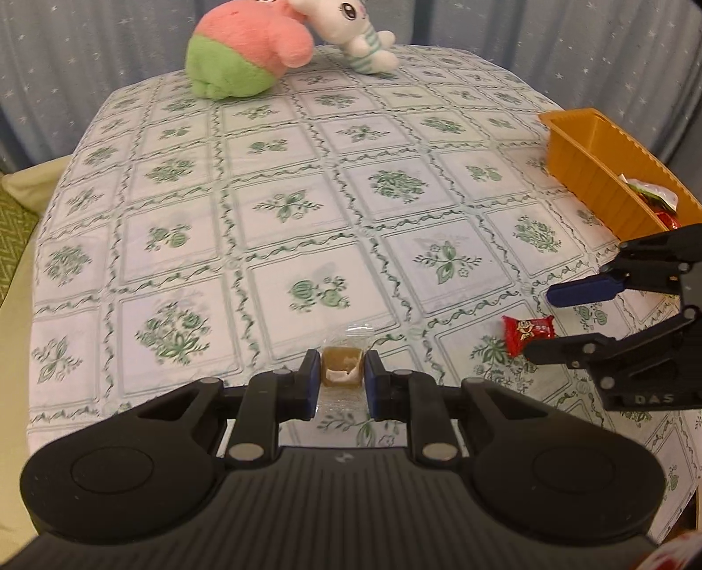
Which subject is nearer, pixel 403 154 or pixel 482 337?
pixel 482 337

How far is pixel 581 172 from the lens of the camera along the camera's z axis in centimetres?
28.0

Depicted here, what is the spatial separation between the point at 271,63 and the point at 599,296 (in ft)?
1.308

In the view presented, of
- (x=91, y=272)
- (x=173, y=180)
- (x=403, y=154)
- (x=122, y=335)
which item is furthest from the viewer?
(x=403, y=154)

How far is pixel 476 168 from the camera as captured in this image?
310 mm

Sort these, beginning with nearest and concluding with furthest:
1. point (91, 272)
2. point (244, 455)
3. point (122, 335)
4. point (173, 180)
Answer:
point (244, 455), point (122, 335), point (91, 272), point (173, 180)

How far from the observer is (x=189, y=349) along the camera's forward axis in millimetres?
186

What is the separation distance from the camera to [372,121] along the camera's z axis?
0.342 m

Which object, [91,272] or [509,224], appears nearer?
[91,272]

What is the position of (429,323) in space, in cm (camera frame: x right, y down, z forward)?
(5.1, 2.5, 21.0)

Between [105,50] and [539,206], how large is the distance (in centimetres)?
93.7

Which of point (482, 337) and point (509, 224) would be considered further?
point (509, 224)

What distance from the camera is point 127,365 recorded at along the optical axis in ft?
0.569

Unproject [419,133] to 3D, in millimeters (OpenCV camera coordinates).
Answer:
(76, -167, 333)

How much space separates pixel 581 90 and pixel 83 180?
1.158m

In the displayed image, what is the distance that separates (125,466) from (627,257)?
26.7 centimetres

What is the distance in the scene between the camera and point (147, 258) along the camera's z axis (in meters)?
0.220

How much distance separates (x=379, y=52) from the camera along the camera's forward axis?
0.397 m

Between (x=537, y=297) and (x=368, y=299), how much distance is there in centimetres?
13.4

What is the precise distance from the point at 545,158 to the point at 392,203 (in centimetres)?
24.1

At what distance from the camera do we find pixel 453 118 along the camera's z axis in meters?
0.363

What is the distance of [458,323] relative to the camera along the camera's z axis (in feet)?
0.693

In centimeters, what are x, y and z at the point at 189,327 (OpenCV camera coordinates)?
(-10.4, 2.8, 19.4)
